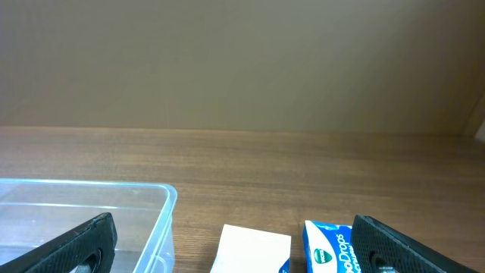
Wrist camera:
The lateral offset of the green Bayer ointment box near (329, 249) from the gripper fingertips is 0.10 meters to the right.
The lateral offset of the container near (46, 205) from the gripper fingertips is 0.25 meters to the left.
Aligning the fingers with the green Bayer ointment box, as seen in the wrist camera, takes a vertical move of 0.15 meters down.
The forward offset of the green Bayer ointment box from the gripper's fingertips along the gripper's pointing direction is 0.12 meters.
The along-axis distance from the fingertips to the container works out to 0.17 meters.
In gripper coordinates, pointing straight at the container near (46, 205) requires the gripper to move down.
